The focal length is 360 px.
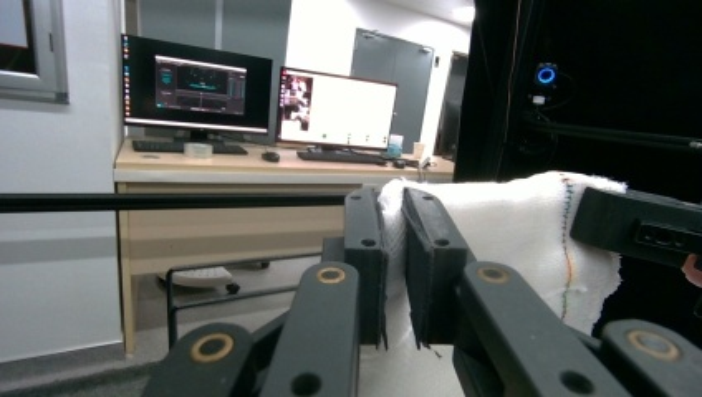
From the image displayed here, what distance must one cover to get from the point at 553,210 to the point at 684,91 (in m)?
1.338

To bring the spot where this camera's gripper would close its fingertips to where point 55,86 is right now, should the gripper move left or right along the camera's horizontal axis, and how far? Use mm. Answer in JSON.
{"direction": "left", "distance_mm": 850}

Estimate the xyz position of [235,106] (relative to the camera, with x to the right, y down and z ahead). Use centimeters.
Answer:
(-54.0, -43.0, 167.5)

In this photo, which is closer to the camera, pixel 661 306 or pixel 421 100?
pixel 661 306

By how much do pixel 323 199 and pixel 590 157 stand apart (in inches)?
39.58

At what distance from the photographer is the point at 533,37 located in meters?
1.370

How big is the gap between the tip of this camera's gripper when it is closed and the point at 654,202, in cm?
11.0

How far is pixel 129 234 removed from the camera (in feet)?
4.137

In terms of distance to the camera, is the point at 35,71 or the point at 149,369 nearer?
the point at 35,71

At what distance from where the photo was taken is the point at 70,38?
101.3 cm

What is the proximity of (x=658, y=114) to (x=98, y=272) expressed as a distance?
1907 mm

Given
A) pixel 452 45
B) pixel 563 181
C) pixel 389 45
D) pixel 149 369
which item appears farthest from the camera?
pixel 452 45

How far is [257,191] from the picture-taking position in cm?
139.9

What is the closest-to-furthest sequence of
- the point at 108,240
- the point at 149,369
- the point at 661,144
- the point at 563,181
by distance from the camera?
1. the point at 563,181
2. the point at 661,144
3. the point at 108,240
4. the point at 149,369

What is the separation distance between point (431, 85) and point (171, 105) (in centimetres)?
510.5

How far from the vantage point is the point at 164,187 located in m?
1.241

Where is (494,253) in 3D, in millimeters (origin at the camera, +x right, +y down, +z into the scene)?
(62, 24, 156)

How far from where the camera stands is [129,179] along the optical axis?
117.2 centimetres

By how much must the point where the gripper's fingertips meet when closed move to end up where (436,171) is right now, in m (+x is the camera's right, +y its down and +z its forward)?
(0.418, -0.147, 1.703)

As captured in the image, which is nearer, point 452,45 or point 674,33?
point 674,33

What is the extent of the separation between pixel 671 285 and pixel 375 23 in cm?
495.2

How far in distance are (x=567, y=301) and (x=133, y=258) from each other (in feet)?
4.741

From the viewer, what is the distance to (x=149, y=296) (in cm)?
171.1

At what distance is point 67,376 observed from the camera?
4.009 feet

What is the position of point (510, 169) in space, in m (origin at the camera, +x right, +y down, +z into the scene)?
(0.678, -0.125, 1.528)

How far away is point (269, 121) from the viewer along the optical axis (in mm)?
1763

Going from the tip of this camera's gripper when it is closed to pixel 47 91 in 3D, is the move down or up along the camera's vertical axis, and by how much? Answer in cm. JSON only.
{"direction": "up", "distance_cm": 31.0}
